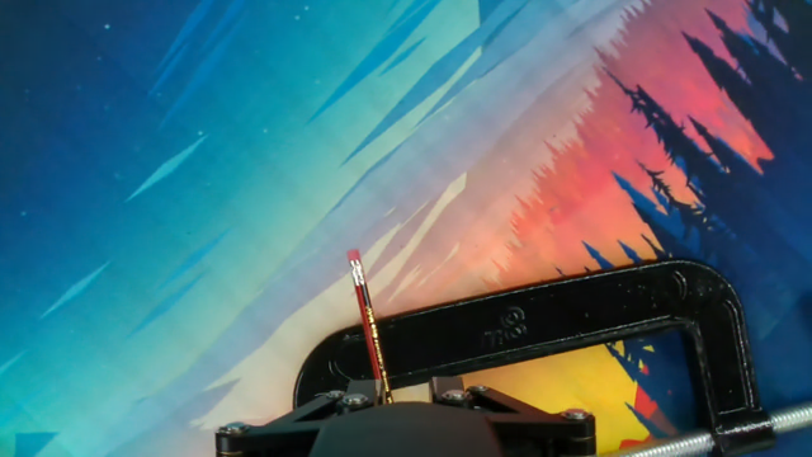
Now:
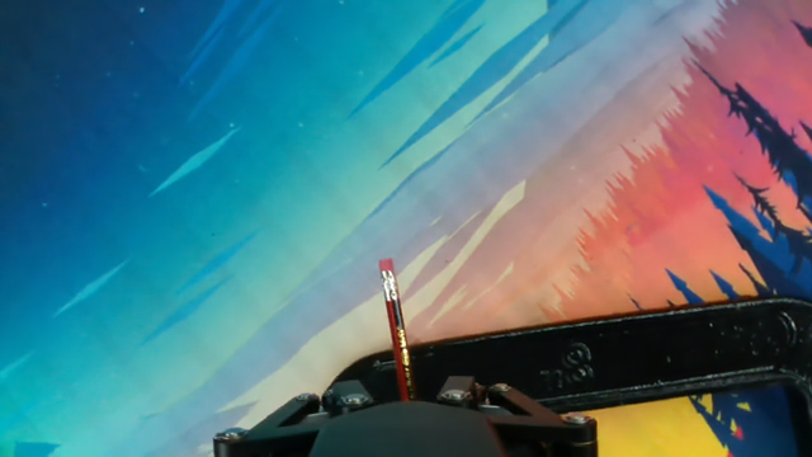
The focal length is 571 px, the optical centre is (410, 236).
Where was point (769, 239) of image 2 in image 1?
[665, 212]
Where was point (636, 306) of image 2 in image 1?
[559, 273]
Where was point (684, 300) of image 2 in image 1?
[598, 266]
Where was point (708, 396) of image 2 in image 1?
[620, 342]
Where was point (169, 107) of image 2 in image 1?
[138, 118]
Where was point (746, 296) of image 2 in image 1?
[647, 260]
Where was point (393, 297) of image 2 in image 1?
[361, 282]
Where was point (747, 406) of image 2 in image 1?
[651, 348]
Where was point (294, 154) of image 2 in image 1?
[260, 157]
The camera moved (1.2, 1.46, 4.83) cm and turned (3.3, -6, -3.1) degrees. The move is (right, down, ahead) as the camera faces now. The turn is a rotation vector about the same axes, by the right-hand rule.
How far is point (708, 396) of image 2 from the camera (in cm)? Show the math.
In image 1: (620, 342)
Lens distortion: small
With the camera's turn undone = (620, 342) rotated by (-3.3, 6, 3.1) degrees = (687, 396)
Parallax in x = 687 - 708 = -21 px
Pixels from centre = 687 - 410 = 277 px
Depth = (focal length * move right - pixels from centre * move ahead) / parallax = (571 * 1.2 - 277 * 4.83) / (-21) = (685.2 - 1337.91) / (-21) = -652.71 / (-21) = 31.1 cm
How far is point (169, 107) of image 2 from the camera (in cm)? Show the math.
In image 1: (138, 118)
Lens distortion: small
With the camera's turn undone = (138, 118) rotated by (-3.3, 6, 3.1) degrees = (216, 144)
Parallax in x = 216 - 169 = 47 px
Pixels from centre = 216 - 410 = -194 px
Depth = (focal length * move right - pixels from centre * move ahead) / parallax = (571 * 1.2 - (-194) * 4.83) / 47 = (685.2 - (-937.02)) / 47 = 1622.22 / 47 = 34.5 cm
